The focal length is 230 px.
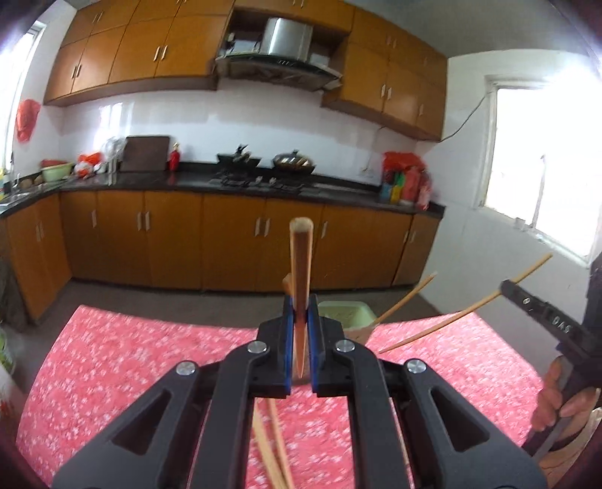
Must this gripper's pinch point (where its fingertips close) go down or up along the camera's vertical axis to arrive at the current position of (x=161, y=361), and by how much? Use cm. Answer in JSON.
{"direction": "down", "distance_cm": 17.0}

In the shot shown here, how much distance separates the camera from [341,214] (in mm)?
1487

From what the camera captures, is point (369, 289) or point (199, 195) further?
point (369, 289)

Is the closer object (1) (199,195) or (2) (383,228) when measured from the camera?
(1) (199,195)

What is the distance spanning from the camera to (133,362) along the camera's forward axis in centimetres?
28.9

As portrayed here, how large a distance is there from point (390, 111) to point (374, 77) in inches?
11.77

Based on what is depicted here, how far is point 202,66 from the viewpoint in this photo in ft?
3.38

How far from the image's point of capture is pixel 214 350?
1.243 ft

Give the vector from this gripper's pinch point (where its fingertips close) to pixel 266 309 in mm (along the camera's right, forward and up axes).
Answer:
(-220, 1334, -386)

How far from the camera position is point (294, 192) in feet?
4.58

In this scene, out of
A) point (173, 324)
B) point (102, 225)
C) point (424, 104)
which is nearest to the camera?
point (173, 324)

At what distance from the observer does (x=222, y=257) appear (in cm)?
137.7

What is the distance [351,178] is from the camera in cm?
198.9

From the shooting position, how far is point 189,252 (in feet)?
4.26

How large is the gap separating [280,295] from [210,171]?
107.6 centimetres

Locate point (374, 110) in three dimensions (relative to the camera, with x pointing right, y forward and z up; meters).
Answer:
(0.558, 1.470, 1.017)

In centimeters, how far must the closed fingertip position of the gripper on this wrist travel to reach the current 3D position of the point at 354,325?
27.1

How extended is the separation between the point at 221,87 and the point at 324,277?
65.45 inches

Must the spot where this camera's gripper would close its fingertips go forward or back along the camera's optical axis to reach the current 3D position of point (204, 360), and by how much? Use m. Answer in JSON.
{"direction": "forward", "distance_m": 0.220}

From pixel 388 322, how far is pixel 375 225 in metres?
0.71

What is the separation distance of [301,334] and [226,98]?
6.154 ft

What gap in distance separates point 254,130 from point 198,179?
63.9 cm

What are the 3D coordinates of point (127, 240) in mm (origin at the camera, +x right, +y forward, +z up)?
(-1070, 1141, 30)

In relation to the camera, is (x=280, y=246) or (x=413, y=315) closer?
(x=280, y=246)

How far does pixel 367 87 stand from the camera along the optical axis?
136.0cm

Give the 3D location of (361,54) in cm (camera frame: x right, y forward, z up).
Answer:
(45.8, 123.6, 141.7)

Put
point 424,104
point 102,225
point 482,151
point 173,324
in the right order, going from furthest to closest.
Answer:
point 424,104, point 482,151, point 102,225, point 173,324
